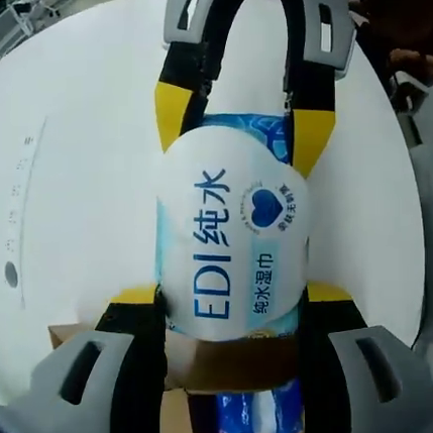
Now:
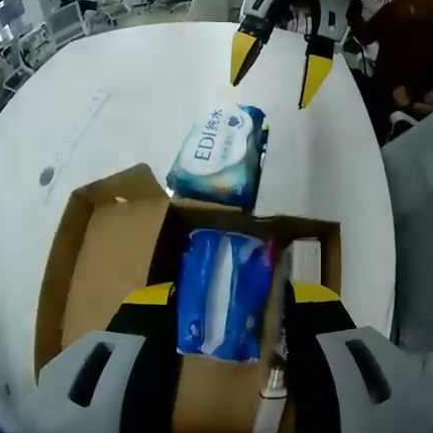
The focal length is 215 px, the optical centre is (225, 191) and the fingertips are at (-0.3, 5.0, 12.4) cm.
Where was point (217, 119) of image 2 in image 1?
[220, 206]
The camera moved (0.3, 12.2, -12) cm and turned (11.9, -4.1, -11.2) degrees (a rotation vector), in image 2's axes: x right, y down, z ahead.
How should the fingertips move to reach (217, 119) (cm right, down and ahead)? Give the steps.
Match in image 1: (220, 206)
Lens distortion: small
Corrected for the turn = (220, 206) rotated by (-11.9, 4.1, 11.2) degrees = (228, 252)
Disparity in y = 252 - 119 = 133 px
Pixels from centre = 252 - 191 = 61 px
Depth = (focal length * move down - pixels from centre * move ahead) / disparity = (215 * 12.2 - 61 * (-12)) / 133 = (2623 - (-732)) / 133 = 3355 / 133 = 25.2 cm
Right of the camera ~ -1.0 cm
Down from the camera ~ -8.8 cm
From the fingertips = (right, down, depth) - fingertips = (-1.0, -8.8, 25.2) - (-0.3, 5.0, 12.4) = (-0.7, -13.8, 12.8) cm
Between the fingers? no
